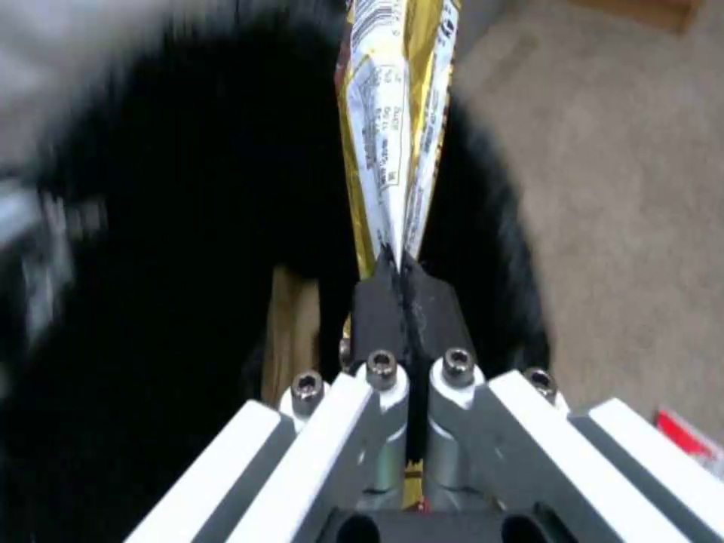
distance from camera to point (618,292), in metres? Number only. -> 0.557
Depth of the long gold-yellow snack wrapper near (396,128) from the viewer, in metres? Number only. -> 0.133
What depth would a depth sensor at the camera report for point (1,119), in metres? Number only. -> 0.306
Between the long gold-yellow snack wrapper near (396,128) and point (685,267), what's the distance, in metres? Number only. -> 0.663
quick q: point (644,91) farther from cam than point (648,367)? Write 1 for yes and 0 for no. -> 1
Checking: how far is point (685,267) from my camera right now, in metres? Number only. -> 0.573
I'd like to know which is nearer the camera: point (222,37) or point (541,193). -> point (222,37)
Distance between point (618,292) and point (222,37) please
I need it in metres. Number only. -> 0.600
